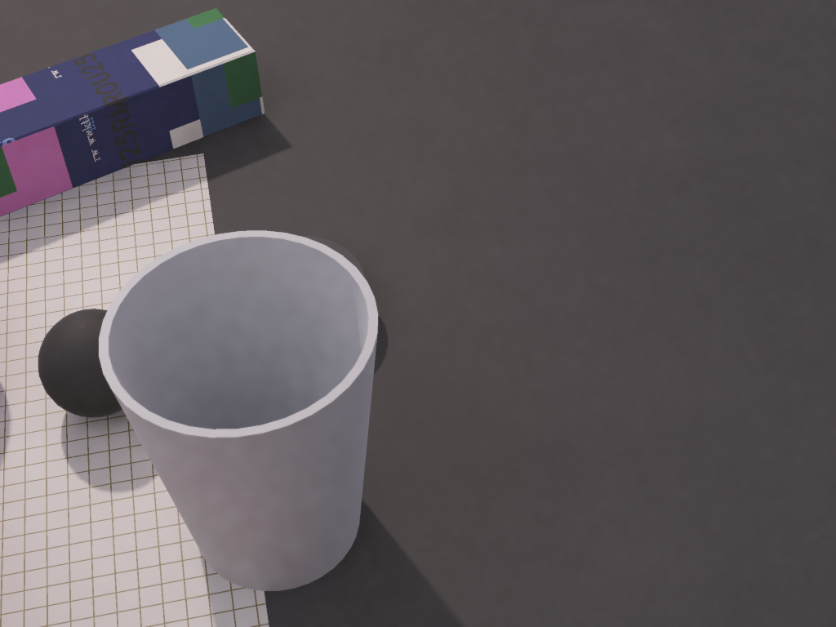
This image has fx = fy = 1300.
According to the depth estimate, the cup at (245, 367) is 469 millimeters from the camera.
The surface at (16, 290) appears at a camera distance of 570 millimeters.
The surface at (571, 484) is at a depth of 489 millimeters.
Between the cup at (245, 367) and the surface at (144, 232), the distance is 150 millimeters.
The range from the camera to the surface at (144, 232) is 592 millimeters.
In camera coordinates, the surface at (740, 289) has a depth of 555 millimeters.
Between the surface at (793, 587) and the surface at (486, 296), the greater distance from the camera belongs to the surface at (486, 296).
